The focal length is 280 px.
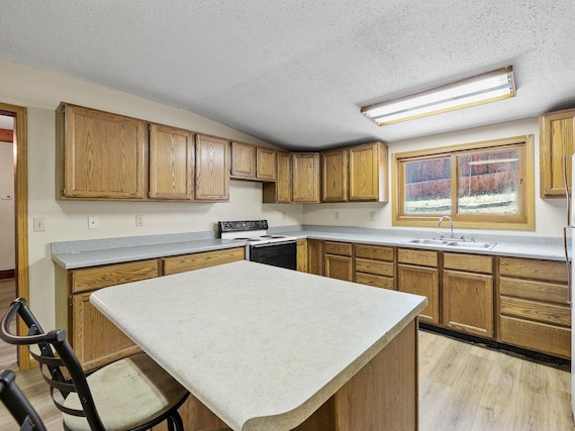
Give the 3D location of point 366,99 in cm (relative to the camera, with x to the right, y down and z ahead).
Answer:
(72, -106, 256)

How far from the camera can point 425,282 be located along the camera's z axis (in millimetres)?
2804

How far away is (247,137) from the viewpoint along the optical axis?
12.8ft

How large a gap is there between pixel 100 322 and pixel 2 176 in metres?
4.55

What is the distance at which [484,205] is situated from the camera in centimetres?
303

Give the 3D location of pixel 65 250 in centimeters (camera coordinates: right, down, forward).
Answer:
(-190, 30, 252)

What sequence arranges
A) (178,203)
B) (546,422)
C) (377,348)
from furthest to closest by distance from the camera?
(178,203), (546,422), (377,348)

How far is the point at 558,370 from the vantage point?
6.81ft

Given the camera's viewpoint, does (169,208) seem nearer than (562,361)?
No

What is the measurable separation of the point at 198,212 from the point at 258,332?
2.78m

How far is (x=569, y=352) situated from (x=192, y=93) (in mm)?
3815

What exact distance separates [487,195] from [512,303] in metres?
1.22

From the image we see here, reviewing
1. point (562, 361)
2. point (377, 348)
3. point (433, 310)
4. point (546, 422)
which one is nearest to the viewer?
point (377, 348)

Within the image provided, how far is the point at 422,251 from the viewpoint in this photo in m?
2.83

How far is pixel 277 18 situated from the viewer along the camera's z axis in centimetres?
170

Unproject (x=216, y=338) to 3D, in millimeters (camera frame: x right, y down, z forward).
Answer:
(-200, 351, 820)

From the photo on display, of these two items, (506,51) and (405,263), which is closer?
(506,51)

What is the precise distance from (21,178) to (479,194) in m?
4.29

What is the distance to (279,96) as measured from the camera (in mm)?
2705

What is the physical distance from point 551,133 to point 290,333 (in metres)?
2.87

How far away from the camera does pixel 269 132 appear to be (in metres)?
3.72

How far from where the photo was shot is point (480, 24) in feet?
5.14

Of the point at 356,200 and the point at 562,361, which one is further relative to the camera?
the point at 356,200
